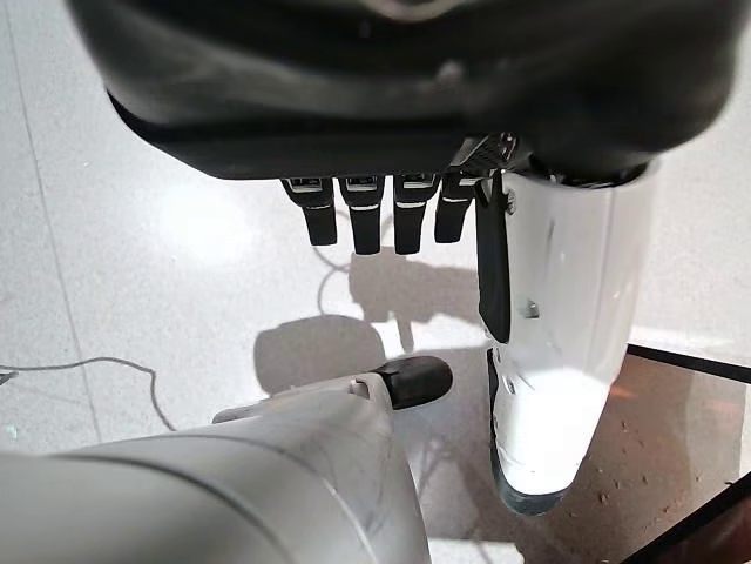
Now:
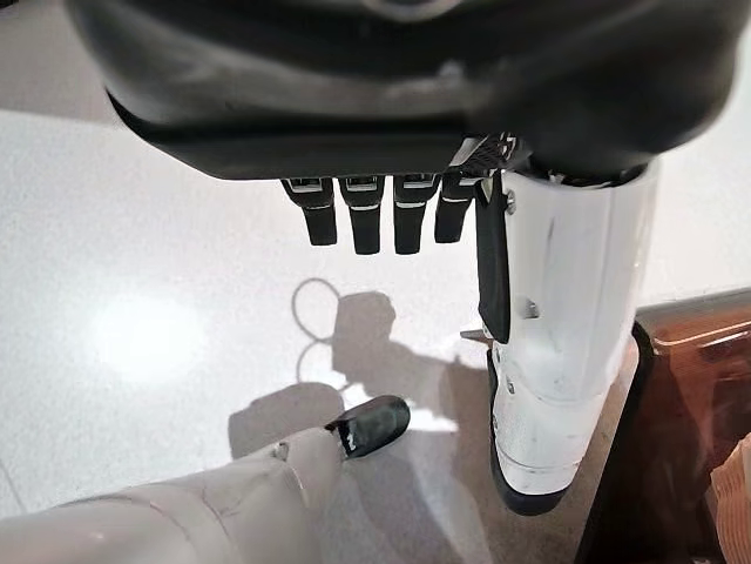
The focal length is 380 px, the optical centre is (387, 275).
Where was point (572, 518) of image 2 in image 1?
[577, 543]
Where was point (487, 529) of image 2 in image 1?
[489, 520]
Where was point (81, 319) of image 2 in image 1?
[165, 186]
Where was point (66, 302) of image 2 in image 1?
[155, 165]
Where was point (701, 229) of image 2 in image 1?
out of view
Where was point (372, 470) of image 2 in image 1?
[396, 424]
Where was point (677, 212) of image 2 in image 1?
out of view
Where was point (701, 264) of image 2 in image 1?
out of view
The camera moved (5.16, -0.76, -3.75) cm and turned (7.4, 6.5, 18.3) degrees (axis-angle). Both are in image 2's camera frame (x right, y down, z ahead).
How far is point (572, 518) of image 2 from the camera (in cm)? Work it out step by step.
In image 1: (577, 543)
Lens distortion: small
Without the rotation = (577, 543) rotated by (-7.4, -6.5, -18.3) degrees = (623, 531)
Parallax in x = 623 - 572 = 51 px
Pixels from centre = 623 - 387 = 236 px
Depth = (focal length · move right - pixels from centre · move ahead) / parallax = (380 · 5.16 - 236 · (-3.75)) / 51 = (1960.8 - (-885)) / 51 = 2845.8 / 51 = 55.8 cm
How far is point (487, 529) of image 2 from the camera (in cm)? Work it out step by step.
In image 1: (489, 520)
Lens distortion: small
Without the rotation = (489, 520) rotated by (-7.4, -6.5, -18.3) degrees = (534, 542)
Parallax in x = 534 - 487 = 47 px
Pixels from centre = 534 - 387 = 147 px
Depth = (focal length · move right - pixels from centre · move ahead) / parallax = (380 · 5.16 - 147 · (-3.75)) / 47 = (1960.8 - (-551.25)) / 47 = 2512.05 / 47 = 53.4 cm
